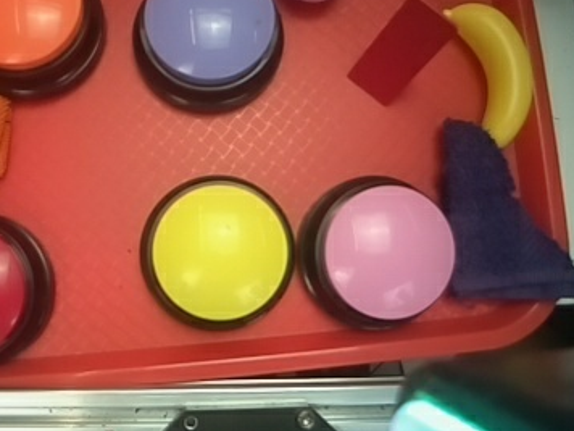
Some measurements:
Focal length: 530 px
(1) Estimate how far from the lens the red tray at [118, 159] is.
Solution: In camera coordinates, the red tray at [118, 159] has a depth of 30.2 cm.
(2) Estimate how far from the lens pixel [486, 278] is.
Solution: In camera coordinates, pixel [486, 278] has a depth of 31.5 cm.
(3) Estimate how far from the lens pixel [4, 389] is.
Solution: In camera coordinates, pixel [4, 389] has a depth of 26.7 cm.
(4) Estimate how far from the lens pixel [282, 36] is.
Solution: In camera coordinates, pixel [282, 36] has a depth of 32.1 cm.
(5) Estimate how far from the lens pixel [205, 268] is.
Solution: In camera coordinates, pixel [205, 268] has a depth of 27.0 cm.
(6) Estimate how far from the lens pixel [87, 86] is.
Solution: In camera coordinates, pixel [87, 86] has a depth of 30.4 cm.
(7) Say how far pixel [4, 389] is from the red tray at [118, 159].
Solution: As the crow flies, pixel [4, 389] to the red tray at [118, 159] is 14.6 cm.
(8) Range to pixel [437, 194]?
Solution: Pixel [437, 194] sits 33.1 cm from the camera.
